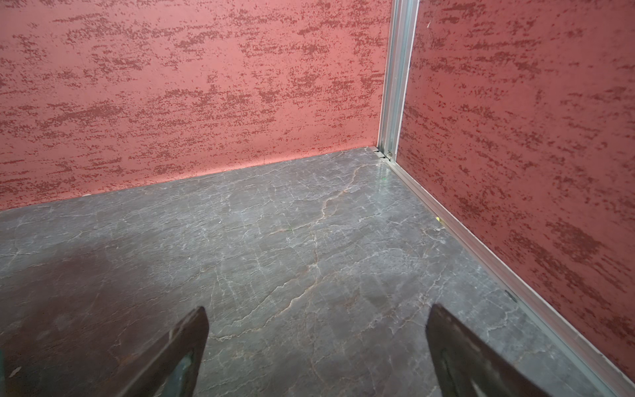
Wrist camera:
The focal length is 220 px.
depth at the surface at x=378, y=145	51.3 cm
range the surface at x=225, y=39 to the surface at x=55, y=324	39.0 cm
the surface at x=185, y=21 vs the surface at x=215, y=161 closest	The surface at x=185, y=21
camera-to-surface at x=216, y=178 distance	41.0 cm
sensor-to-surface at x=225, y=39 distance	35.1 cm
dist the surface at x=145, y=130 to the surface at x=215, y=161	12.1 cm
